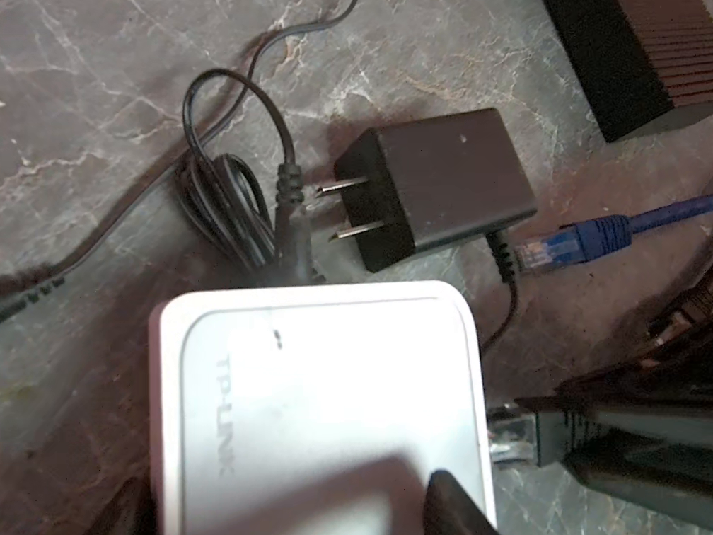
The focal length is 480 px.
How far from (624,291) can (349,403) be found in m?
0.148

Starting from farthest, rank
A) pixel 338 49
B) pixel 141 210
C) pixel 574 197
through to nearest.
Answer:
pixel 574 197, pixel 338 49, pixel 141 210

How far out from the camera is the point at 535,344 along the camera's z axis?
173 millimetres

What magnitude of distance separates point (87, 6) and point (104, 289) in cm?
7.8

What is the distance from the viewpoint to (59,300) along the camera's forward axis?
0.346ft

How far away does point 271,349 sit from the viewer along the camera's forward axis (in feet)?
0.298

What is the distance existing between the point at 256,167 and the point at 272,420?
74 millimetres

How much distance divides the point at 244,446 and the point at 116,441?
41 millimetres

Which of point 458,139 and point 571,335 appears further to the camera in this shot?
point 571,335

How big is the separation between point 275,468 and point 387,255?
0.066m

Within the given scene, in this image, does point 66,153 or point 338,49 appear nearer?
point 66,153

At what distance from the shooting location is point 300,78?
0.501 ft

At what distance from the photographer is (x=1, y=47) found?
11.0 cm

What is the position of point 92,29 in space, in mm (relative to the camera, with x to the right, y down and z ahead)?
(-75, -63, 123)

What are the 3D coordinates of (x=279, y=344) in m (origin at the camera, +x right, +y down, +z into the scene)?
(-0.015, 0.014, 0.092)

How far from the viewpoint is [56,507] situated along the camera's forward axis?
0.320 feet

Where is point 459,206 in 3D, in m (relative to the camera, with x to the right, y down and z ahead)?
(0.027, -0.016, 0.138)

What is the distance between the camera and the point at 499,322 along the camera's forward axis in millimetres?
168

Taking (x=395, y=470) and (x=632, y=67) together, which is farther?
(x=632, y=67)

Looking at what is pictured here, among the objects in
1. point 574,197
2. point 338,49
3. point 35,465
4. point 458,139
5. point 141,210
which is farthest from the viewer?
point 574,197

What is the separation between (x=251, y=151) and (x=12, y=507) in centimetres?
9.9

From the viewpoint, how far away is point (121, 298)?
4.42 inches

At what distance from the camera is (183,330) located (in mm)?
85
